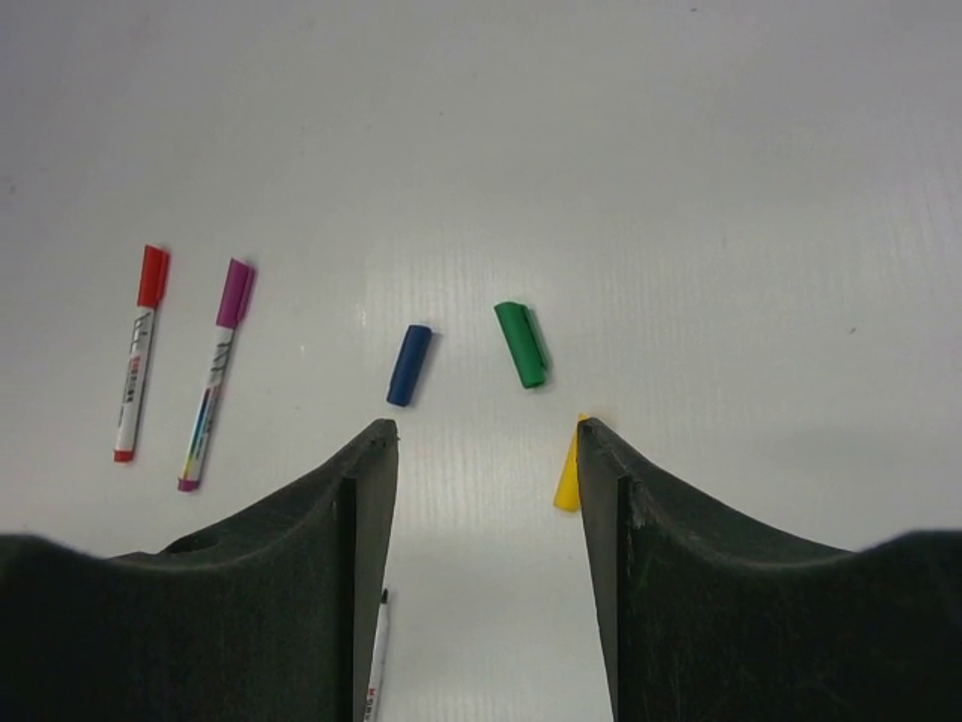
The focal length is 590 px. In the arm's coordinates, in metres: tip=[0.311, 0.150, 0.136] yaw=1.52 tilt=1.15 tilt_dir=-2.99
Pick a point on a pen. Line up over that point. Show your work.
Pen: at (235, 300)
Going straight down, the gripper lands at: (606, 458)
Gap right in the image ~ -0.215 m
Gap up in the image ~ 0.099 m
Image right, in the arm's axes = (cos(yaw), sin(yaw)) = (cos(1.52), sin(1.52)) = (0.051, 0.999)
Image up, in the arm's axes = (-sin(yaw), cos(yaw)) = (-0.999, 0.051)
Move = gap right * image right + gap up * image up = -0.215 * (0.051, 0.999) + 0.099 * (-0.999, 0.051) = (-0.110, -0.210) m
Goal = tip + move = (0.311, 0.150) + (-0.110, -0.210) = (0.201, -0.060) m
Distance to move = sqrt((-0.110)**2 + (-0.210)**2) = 0.237 m
Lined up before the move (within 0.02 m)? 0.237 >= 0.02, so no
